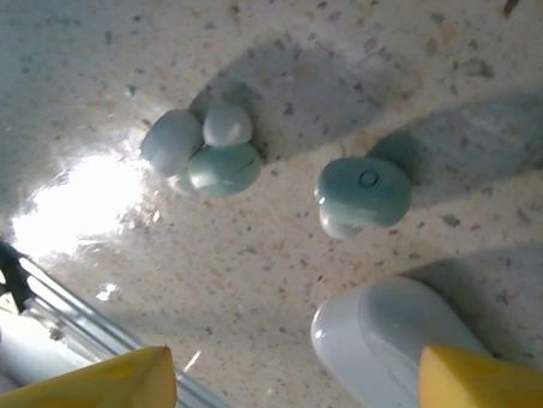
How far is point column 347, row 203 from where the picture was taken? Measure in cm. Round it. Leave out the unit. 10
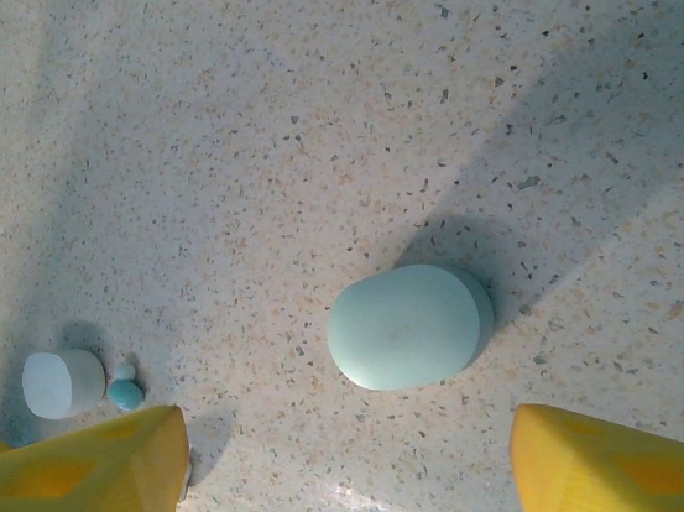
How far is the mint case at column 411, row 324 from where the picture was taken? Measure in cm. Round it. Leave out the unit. 16
